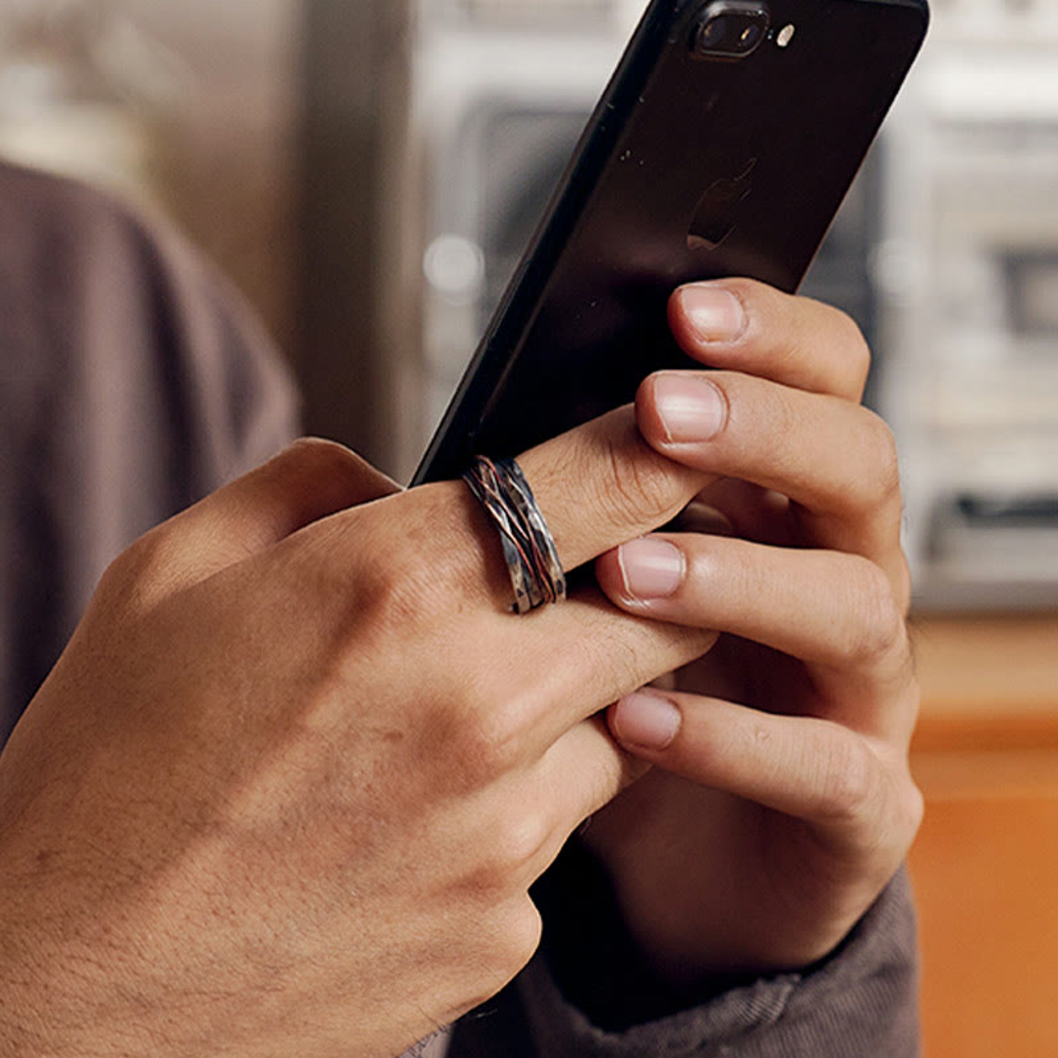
How long do you think the silver ring at 519,532 is (centimetres)? Digits only. 2.2
Please tell me the depth of the apple logo as seen from the camera. In centimetres, please. Digits only. 29.1
